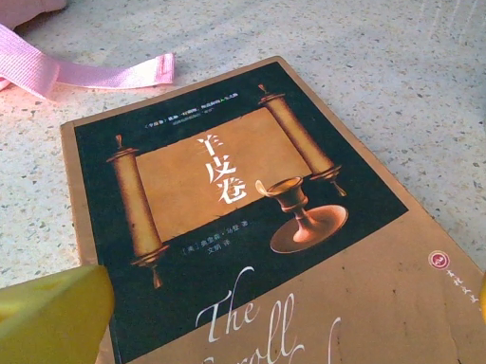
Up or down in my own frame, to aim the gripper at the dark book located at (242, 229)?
down
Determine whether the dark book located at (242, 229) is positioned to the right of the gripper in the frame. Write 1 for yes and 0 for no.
0
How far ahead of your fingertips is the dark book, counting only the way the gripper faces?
6.9 centimetres
